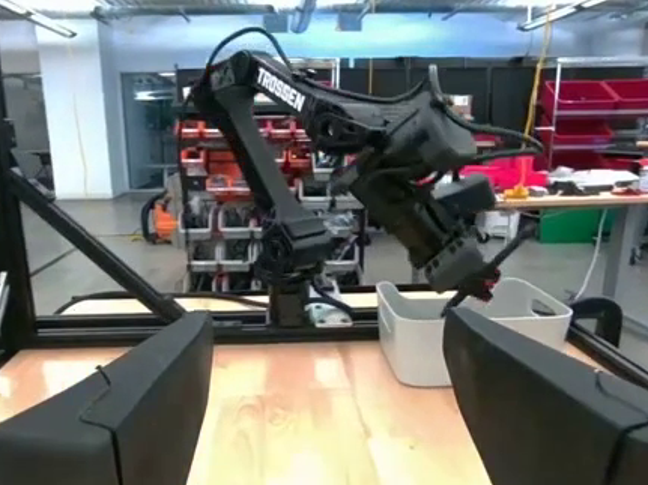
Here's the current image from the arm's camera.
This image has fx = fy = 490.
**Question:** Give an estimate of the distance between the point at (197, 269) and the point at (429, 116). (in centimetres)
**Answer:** Straight-line distance, the point at (197, 269) to the point at (429, 116): 204.9 centimetres.

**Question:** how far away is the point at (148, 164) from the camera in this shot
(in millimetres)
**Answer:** The z-distance from the camera to the point at (148, 164) is 5299 millimetres.

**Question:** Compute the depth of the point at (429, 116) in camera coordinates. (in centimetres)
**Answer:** The z-distance from the camera to the point at (429, 116) is 46.1 centimetres.

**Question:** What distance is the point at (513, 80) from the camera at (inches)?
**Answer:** The distance between the lens and the point at (513, 80) is 178.0 inches.

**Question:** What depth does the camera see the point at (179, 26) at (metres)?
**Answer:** The point at (179, 26) has a depth from the camera of 5.060 metres.

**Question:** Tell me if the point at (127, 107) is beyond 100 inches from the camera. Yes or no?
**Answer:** yes

